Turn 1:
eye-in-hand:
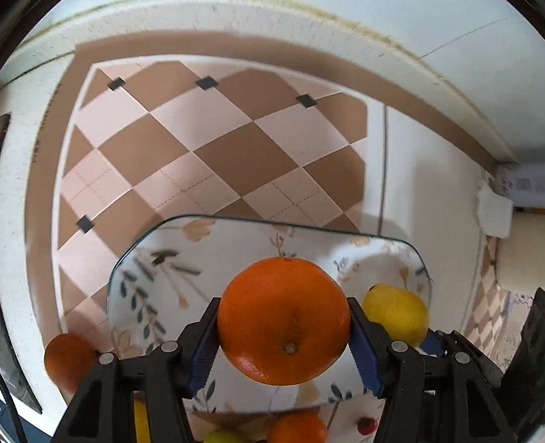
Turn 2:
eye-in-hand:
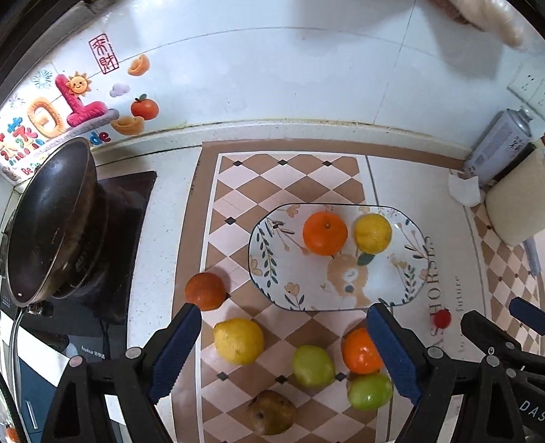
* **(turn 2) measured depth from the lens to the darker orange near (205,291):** 26.8 cm.
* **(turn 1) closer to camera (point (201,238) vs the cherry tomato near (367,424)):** Point (201,238).
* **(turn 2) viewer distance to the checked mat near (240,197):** 38.2 cm.
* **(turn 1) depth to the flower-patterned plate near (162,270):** 13.9 cm.
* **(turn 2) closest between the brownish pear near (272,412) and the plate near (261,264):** The brownish pear.
